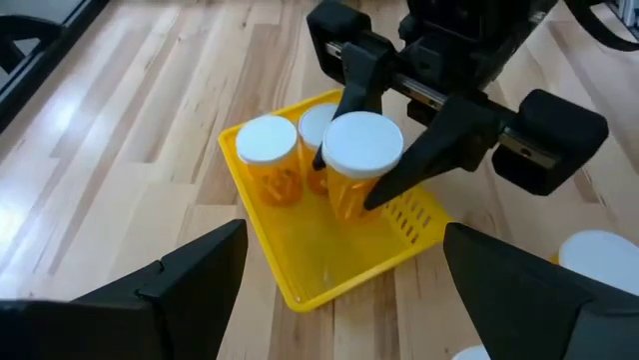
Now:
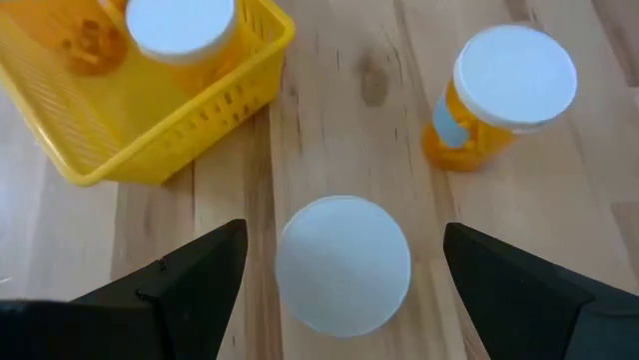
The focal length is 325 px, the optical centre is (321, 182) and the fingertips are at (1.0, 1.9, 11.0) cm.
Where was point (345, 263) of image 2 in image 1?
out of view
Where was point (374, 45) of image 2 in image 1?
[474, 212]
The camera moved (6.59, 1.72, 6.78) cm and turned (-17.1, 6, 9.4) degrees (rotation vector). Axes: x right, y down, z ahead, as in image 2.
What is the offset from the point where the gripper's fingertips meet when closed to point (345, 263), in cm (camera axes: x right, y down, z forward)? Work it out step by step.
Same point in image 1: out of view, so can't triangulate
Estimated depth ≈ 10.6 cm
Right of the camera = (x - centre x) × depth / focal length = (345 - 321) × 10.6 / 325 = 0.8 cm
Down from the camera = (y - centre y) × depth / focal length = (263 - 182) × 10.6 / 325 = 2.6 cm
From the fingertips = (right, down, depth) - fingertips = (0.8, 2.6, 10.6) - (1.0, 1.9, 11.0) = (-0.2, 0.7, -0.4) cm
Would closing now pinch that exact spot? yes
